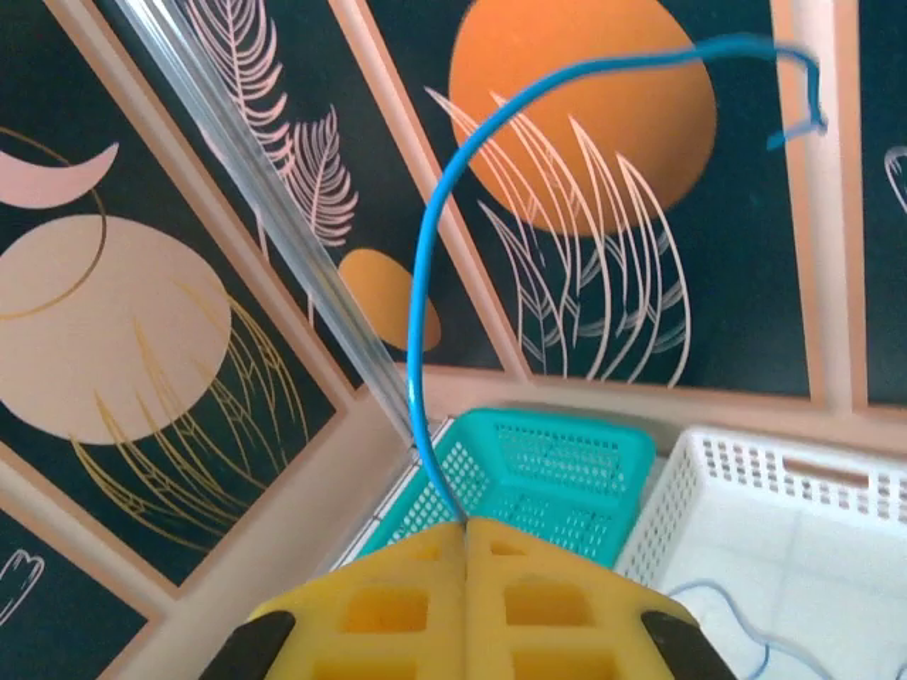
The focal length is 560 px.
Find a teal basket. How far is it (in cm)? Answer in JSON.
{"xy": [561, 478], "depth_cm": 68.9}
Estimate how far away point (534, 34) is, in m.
0.430
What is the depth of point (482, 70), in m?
0.473
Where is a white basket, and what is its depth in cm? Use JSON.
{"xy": [795, 524], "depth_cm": 54.1}
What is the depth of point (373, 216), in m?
0.676
